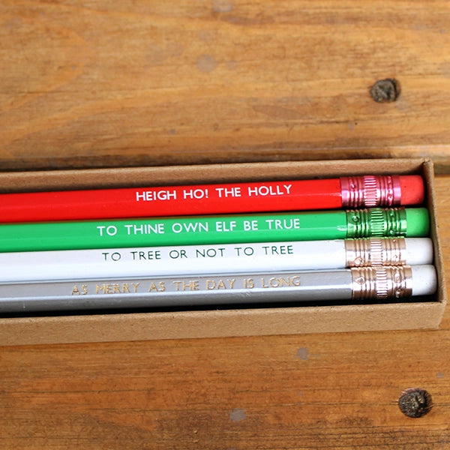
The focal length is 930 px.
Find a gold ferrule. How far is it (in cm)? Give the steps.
Pixel: (375, 252)
Opposite edges: (345, 253), (406, 250)
Apparent span = sqrt((406 - 345)**2 + (253 - 250)**2) = 61 px
Physical span ~ 1.4 cm
Depth = focal length * physical span / apparent span = 930 * 1.4 / 61 = 21.3 cm
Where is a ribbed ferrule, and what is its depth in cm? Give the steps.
Pixel: (376, 223)
Opposite edges: (347, 223), (406, 221)
Apparent span = sqrt((406 - 347)**2 + (223 - 221)**2) = 59 px
Physical span ~ 1.4 cm
Depth = focal length * physical span / apparent span = 930 * 1.4 / 59 = 22.1 cm
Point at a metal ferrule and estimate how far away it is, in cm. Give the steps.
Pixel: (382, 282)
Opposite edges: (352, 283), (412, 281)
Apparent span = sqrt((412 - 352)**2 + (283 - 281)**2) = 60 px
Physical span ~ 1.4 cm
Depth = focal length * physical span / apparent span = 930 * 1.4 / 60 = 21.7 cm
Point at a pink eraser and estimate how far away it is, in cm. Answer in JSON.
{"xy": [412, 189], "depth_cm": 22.2}
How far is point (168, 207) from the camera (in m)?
0.224
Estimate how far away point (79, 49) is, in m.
0.249
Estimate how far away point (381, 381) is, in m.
0.220
